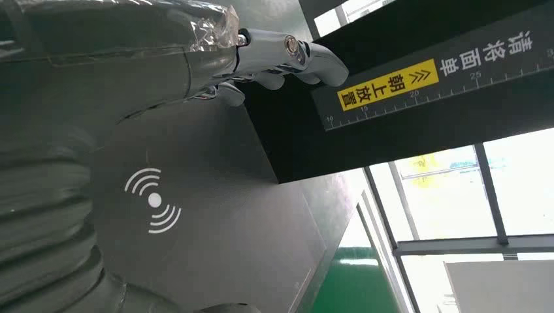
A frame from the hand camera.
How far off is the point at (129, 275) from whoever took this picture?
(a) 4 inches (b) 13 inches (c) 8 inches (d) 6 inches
c
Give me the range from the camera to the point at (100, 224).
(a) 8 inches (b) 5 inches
a
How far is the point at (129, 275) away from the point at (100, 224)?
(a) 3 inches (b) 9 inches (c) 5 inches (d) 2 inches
d
